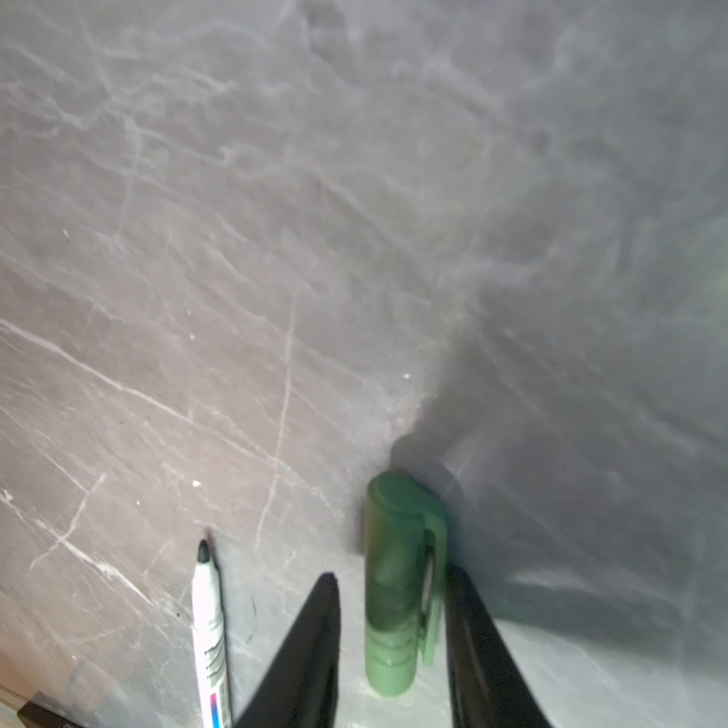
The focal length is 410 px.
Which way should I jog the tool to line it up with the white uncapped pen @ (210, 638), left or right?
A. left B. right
A. left
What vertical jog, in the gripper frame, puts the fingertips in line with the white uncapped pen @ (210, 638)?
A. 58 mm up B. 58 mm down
B. 58 mm down
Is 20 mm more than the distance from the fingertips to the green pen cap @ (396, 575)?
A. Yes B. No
A. Yes
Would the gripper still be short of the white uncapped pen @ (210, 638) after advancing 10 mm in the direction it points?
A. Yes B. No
A. Yes
